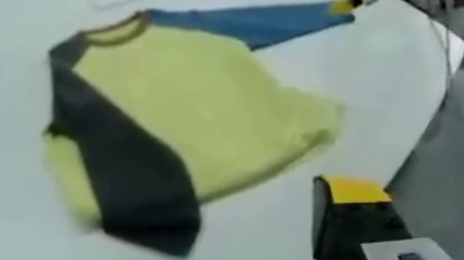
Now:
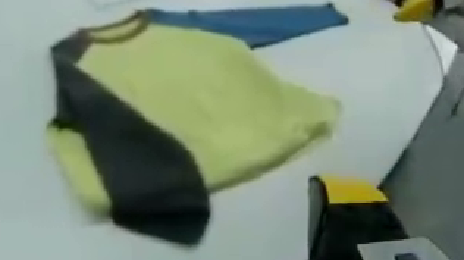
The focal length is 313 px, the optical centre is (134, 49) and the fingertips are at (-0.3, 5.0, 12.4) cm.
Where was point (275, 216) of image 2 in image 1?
[269, 225]
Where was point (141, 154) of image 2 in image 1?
[134, 164]
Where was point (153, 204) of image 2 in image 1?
[143, 215]
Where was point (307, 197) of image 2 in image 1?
[311, 198]
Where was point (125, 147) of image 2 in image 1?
[118, 156]
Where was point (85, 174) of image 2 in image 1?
[78, 182]
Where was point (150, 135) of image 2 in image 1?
[144, 144]
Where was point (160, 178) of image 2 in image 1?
[152, 188]
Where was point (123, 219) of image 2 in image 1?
[113, 229]
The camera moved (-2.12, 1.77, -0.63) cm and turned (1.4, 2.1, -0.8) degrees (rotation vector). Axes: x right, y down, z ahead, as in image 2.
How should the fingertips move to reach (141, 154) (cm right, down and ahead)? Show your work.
Same point in image 1: (134, 164)
Lens distortion: small
Without the rotation = (134, 164) rotated by (-1.4, -2.1, 0.8) degrees = (121, 173)
Disparity in x = 121 - 141 = -20 px
Pixels from centre = 121 - 134 = -13 px
Depth = (focal length × move right - pixels from centre × move ahead) / disparity = (313 × (-2.12) - (-13) × (-0.63)) / (-20) = (-663.56 - 8.19) / (-20) = -671.75 / (-20) = 33.6 cm
Right of the camera ≈ 0.8 cm
Down from the camera ≈ 11.8 cm
From the fingertips = (right, down, depth) - fingertips = (0.8, 11.8, 33.6) - (-0.3, 5.0, 12.4) = (1.1, 6.8, 21.2) cm
Between the fingers? no
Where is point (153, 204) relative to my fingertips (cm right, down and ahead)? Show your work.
Same point in image 1: (143, 215)
Lens distortion: large, but it has little effect on this depth
Without the rotation = (143, 215) rotated by (-1.4, -2.1, 0.8) degrees = (129, 225)
Disparity in x = 129 - 153 = -24 px
Pixels from centre = 129 - 134 = -5 px
Depth = (focal length × move right - pixels from centre × move ahead) / disparity = (313 × (-2.12) - (-5) × (-0.63)) / (-24) = (-663.56 - 3.15) / (-24) = -666.71 / (-24) = 27.8 cm
Right of the camera ≈ 1.8 cm
Down from the camera ≈ 15.2 cm
From the fingertips = (right, down, depth) - fingertips = (1.8, 15.2, 27.8) - (-0.3, 5.0, 12.4) = (2.1, 10.2, 15.4) cm
Between the fingers? no
